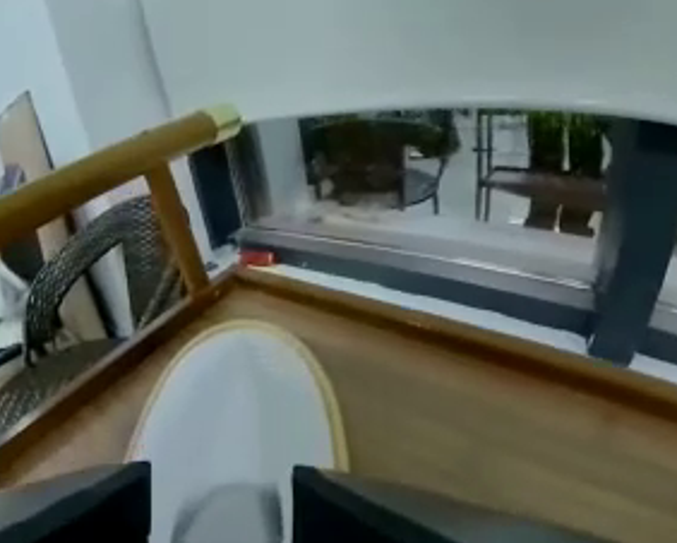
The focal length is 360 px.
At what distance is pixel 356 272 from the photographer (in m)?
0.849

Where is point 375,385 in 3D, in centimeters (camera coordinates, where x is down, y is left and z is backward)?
(6.1, -2.2, -19.9)

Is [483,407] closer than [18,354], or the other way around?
[483,407]

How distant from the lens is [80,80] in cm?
58.8

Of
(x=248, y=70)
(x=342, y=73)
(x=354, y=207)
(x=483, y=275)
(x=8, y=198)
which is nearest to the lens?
(x=8, y=198)

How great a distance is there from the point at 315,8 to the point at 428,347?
0.533m

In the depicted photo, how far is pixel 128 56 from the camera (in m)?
0.661

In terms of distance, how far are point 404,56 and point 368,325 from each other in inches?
16.63

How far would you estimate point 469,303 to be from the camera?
2.384ft

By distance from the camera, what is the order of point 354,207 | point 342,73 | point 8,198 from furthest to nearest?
point 354,207
point 342,73
point 8,198

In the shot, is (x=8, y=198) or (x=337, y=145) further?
(x=337, y=145)

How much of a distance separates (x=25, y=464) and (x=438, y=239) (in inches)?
34.76

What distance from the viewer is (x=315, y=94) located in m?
0.580

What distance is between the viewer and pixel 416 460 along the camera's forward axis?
0.531ft

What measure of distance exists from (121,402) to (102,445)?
0.033m

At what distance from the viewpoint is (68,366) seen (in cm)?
62.3

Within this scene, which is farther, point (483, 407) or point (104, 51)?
point (104, 51)

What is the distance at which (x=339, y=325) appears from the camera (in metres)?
0.242

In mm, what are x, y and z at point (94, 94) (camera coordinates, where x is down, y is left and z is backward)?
(-401, 498, -621)

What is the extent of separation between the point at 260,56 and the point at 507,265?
61.8 centimetres

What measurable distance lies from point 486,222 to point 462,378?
0.836m

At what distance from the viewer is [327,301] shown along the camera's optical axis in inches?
9.98

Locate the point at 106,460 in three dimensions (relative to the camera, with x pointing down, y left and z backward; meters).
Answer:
(0.108, 0.122, -0.157)
